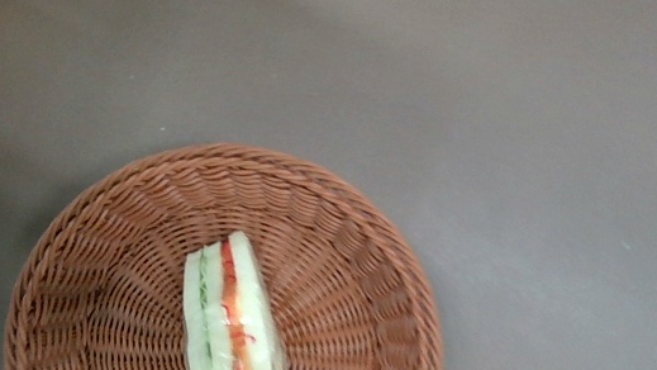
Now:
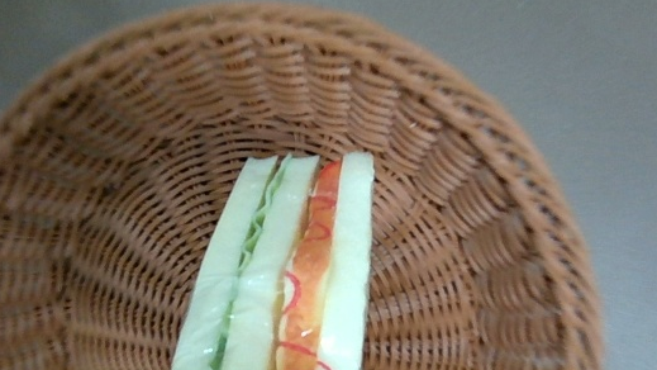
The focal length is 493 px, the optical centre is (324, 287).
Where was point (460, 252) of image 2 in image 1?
[334, 250]
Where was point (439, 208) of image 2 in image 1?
[312, 228]
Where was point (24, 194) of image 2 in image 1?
[50, 312]
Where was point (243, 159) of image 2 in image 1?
[181, 242]
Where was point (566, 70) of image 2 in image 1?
[356, 122]
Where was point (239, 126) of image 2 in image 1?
[171, 221]
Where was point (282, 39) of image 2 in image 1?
[182, 169]
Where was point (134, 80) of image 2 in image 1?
[100, 219]
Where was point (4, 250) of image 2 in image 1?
[47, 353]
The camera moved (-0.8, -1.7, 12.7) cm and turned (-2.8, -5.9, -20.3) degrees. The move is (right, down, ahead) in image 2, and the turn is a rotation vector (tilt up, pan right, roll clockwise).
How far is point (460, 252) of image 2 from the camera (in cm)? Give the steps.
In image 1: (334, 250)
Lens distortion: small
With the camera's turn undone = (334, 250) rotated by (2.8, 5.9, 20.3) degrees = (401, 241)
Disparity in x = 401 - 460 = -59 px
Pixels from centre = 401 - 324 = 77 px
Depth = (focal length * move right - pixels from centre * move ahead) / disparity = (493 * (-0.8) - 77 * 12.7) / (-59) = (-394.4 - 977.9) / (-59) = -1372.3 / (-59) = 23.3 cm
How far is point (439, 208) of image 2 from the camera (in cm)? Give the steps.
In image 1: (312, 228)
Lens distortion: small
With the camera's turn undone = (312, 228) rotated by (2.8, 5.9, 20.3) degrees = (388, 212)
Disparity in x = 388 - 439 = -51 px
Pixels from centre = 388 - 324 = 64 px
Depth = (focal length * move right - pixels from centre * move ahead) / disparity = (493 * (-0.8) - 64 * 12.7) / (-51) = (-394.4 - 812.8) / (-51) = -1207.2 / (-51) = 23.7 cm
